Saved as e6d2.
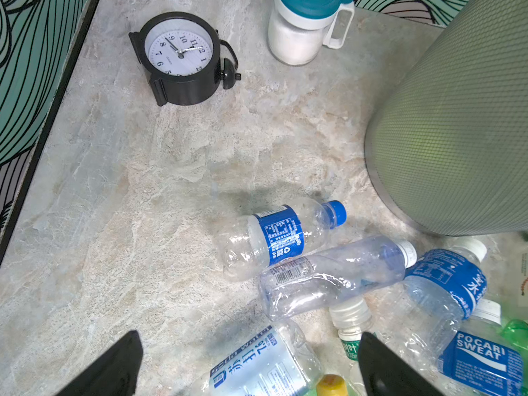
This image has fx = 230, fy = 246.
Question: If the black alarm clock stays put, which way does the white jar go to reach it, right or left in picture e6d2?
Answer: Left

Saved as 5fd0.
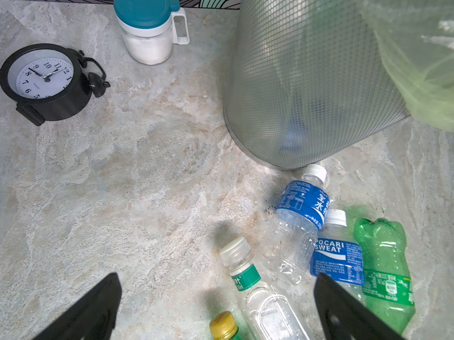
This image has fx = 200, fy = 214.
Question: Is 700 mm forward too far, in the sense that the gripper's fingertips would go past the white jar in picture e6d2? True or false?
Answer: True

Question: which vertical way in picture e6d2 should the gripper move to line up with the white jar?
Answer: Up

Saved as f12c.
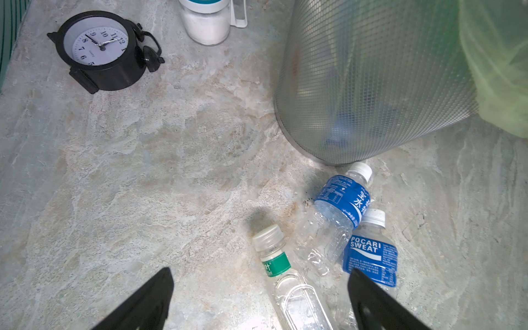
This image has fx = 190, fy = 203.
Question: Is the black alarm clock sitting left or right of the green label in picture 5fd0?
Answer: Left

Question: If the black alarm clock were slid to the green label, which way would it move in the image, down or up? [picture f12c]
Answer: Down

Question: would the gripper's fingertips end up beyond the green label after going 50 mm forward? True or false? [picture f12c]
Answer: False

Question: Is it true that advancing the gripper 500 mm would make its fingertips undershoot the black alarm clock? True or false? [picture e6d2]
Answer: False

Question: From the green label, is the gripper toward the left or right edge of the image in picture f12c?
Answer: Left

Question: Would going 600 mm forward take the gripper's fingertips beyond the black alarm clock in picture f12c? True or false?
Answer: True

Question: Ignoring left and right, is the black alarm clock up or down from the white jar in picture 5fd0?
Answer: Down

